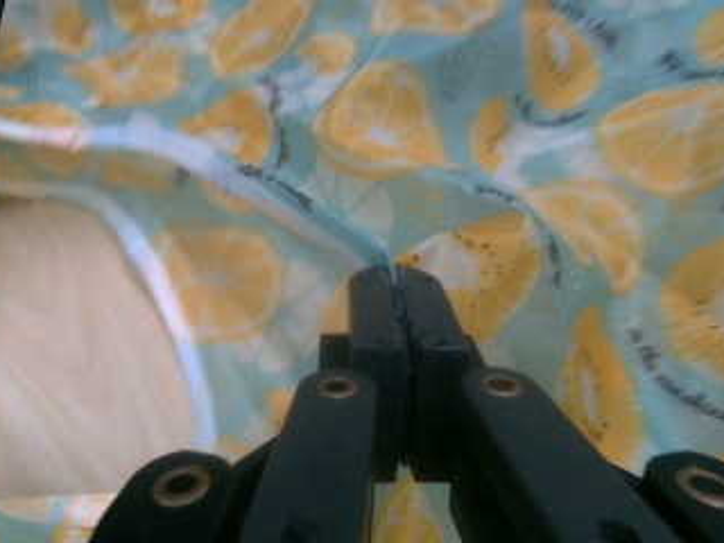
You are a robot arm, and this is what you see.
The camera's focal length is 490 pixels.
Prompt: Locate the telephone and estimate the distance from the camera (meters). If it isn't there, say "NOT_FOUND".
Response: NOT_FOUND

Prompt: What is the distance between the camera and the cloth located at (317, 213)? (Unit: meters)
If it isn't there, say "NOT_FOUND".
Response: 0.159m

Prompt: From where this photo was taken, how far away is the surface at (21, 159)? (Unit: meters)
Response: 0.185m

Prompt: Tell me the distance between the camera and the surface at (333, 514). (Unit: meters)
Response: 0.048m

